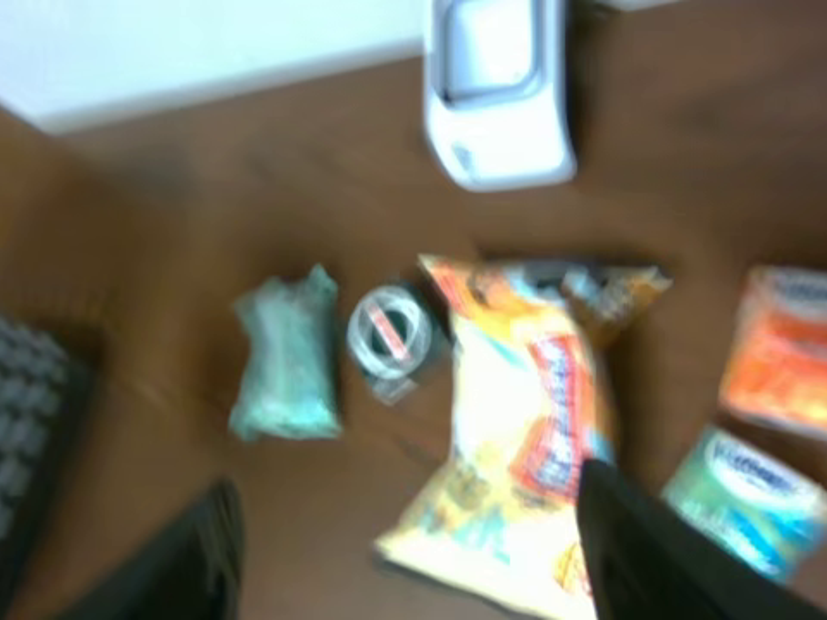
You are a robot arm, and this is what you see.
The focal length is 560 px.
Q: Which way, and how far, should the hand shift sideways to be centered on the teal packet seen at x=746, y=500 (cm)? Roughly is fine.
A: right: 15 cm
Q: How far in the gripper's pointing direction does the teal packet seen at x=746, y=500 lie beyond the fingertips (cm)? Roughly is fine.
A: about 12 cm
